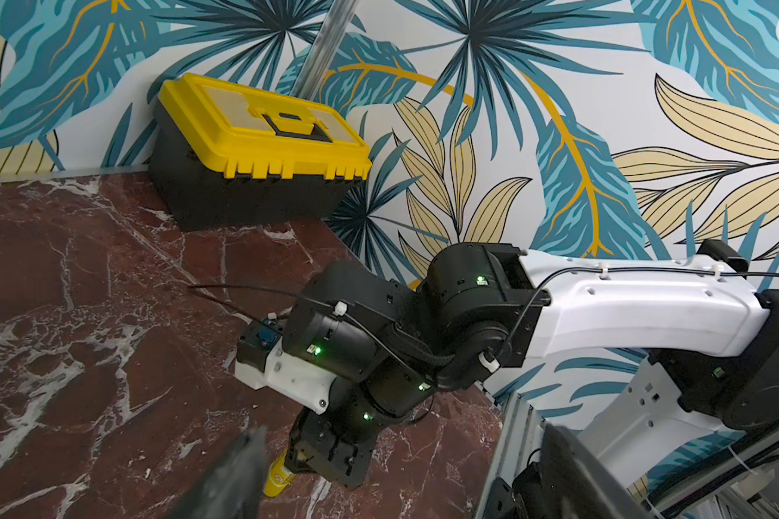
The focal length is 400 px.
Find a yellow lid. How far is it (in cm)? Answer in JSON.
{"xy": [254, 132], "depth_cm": 59.4}
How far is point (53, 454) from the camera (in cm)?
35.3
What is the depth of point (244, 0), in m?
0.658
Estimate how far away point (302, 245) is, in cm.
76.8
